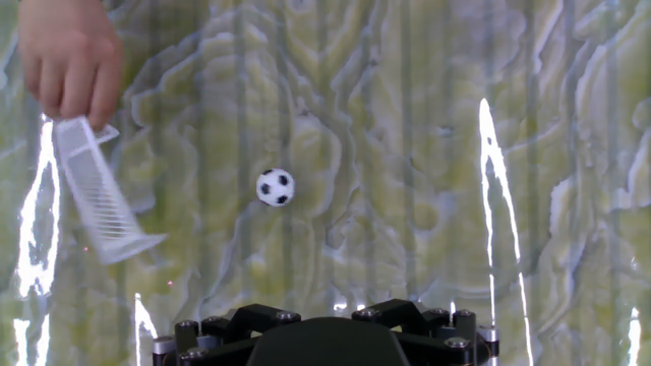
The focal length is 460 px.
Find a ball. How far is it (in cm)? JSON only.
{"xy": [275, 184], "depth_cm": 41.7}
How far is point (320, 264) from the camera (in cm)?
44.9
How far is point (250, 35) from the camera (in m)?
0.443
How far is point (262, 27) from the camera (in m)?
0.443
